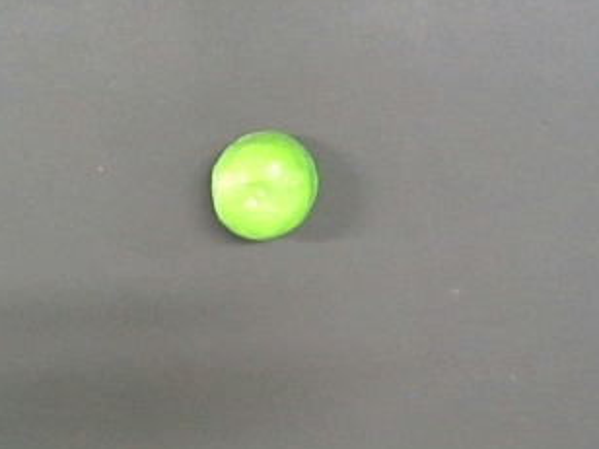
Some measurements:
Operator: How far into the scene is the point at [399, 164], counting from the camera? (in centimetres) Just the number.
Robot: 57.2
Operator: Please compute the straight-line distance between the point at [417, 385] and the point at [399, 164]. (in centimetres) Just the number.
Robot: 17.9
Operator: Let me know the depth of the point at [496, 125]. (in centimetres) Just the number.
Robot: 56.5
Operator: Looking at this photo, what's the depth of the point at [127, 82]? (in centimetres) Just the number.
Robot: 56.7
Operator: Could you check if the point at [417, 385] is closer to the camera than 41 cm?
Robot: No.
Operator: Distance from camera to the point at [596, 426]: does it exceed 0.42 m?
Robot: Yes.
